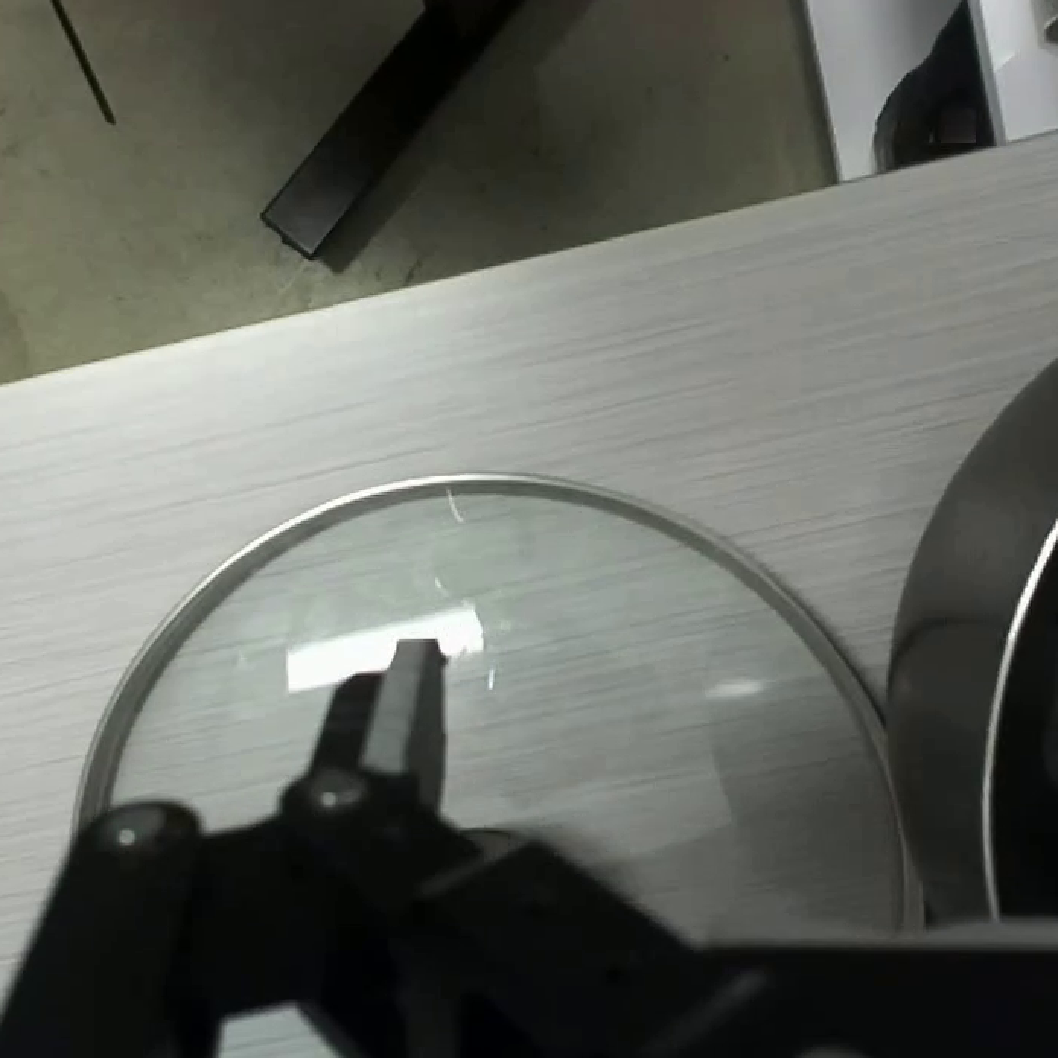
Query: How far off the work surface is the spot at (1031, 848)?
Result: Approx. 4.7 centimeters.
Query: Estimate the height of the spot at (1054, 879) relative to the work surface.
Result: Approx. 4.7 centimeters.
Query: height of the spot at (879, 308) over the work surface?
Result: Approx. 0.0 centimeters.
